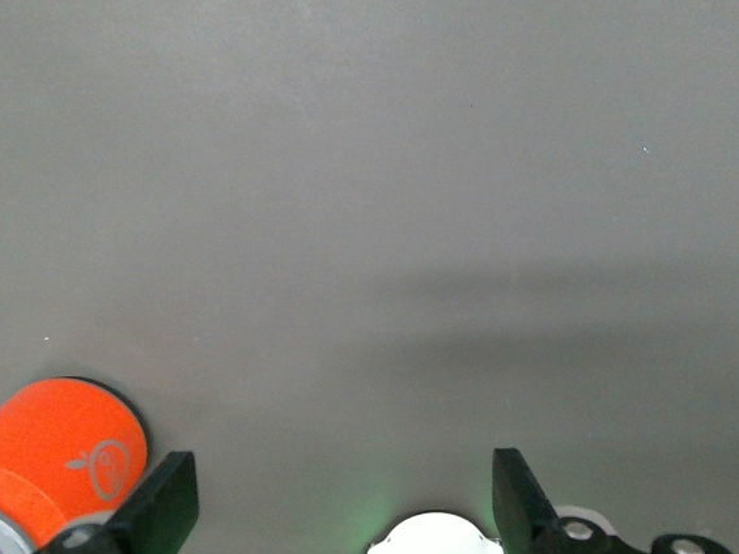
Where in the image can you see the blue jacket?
This photo doesn't show any blue jacket.
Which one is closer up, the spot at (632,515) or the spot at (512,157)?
the spot at (512,157)
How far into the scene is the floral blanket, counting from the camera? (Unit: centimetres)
I can't tell, because I don't see any floral blanket.
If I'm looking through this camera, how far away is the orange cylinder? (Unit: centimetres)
51.2 cm
